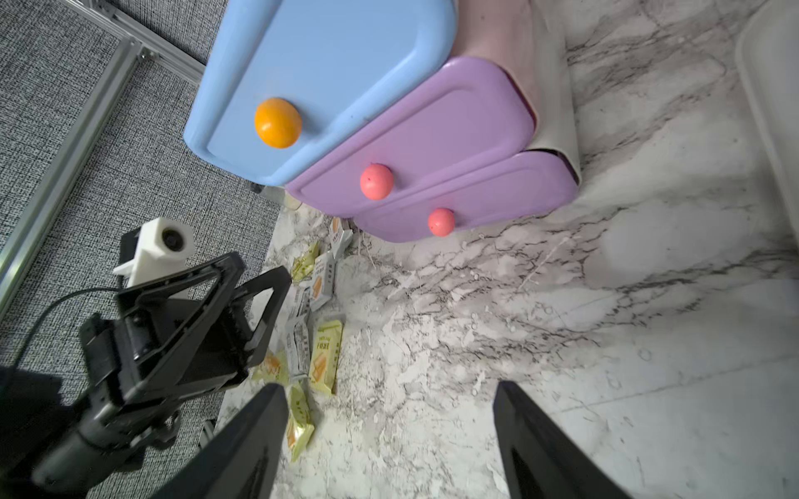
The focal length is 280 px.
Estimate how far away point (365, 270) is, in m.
0.39
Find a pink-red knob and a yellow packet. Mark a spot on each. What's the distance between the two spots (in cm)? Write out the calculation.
Pink-red knob: pixel (375, 177), depth: about 17.5 cm
Yellow packet: pixel (328, 331), depth: about 38.1 cm
Offset across the image: about 16.8 cm
Depth offset = 38.1 - 17.5 = 20.6 cm
Total distance = sqrt(offset across the image^2 + depth offset^2) = sqrt(16.8^2 + 20.6^2) = 26.6 cm
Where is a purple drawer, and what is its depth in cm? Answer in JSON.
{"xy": [459, 125], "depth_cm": 14.3}
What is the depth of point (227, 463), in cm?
6.6
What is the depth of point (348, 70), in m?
0.12
